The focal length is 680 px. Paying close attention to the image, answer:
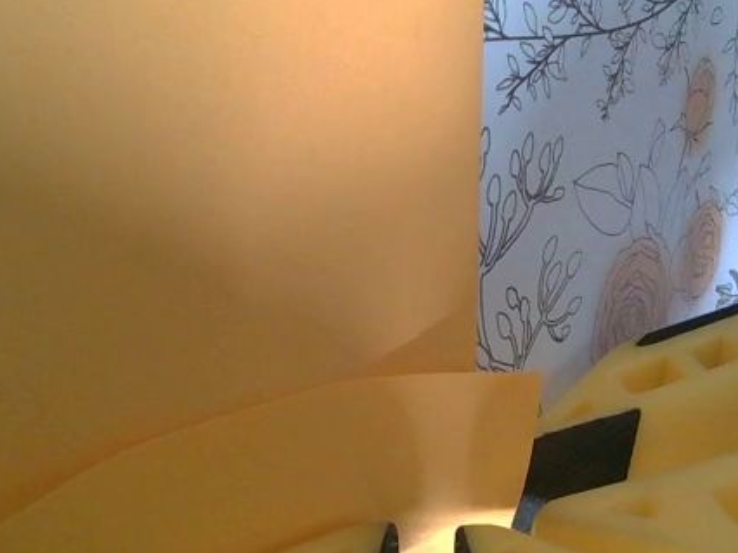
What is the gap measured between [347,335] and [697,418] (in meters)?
0.058

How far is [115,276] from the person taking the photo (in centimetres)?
6.4

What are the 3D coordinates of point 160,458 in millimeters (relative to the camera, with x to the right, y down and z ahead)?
(-21, 18, 69)

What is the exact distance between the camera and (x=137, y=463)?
67 mm

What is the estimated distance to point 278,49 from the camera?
0.073 m

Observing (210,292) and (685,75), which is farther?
(685,75)

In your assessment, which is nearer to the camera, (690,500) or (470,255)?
(690,500)

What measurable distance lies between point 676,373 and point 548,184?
0.129 ft

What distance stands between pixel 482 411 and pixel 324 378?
0.093ft

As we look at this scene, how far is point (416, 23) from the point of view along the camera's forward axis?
87 mm

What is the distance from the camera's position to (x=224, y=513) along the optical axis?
0.075 m

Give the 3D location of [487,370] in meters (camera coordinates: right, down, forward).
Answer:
(0.020, 0.016, 0.111)

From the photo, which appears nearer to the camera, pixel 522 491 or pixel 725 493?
pixel 725 493

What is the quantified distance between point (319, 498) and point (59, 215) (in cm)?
4.6

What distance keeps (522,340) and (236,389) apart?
0.060 meters

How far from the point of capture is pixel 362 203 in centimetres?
8.5

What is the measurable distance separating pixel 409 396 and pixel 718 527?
0.042 meters

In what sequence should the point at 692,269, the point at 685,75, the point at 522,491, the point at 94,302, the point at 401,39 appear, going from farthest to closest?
the point at 692,269
the point at 685,75
the point at 522,491
the point at 401,39
the point at 94,302

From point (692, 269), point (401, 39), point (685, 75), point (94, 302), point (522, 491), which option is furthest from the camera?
point (692, 269)

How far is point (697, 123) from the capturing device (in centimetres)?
15.9

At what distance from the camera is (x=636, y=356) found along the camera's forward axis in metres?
0.120

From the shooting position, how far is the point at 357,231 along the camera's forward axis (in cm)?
8.5

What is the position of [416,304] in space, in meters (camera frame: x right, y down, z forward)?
(0.007, 0.004, 0.095)
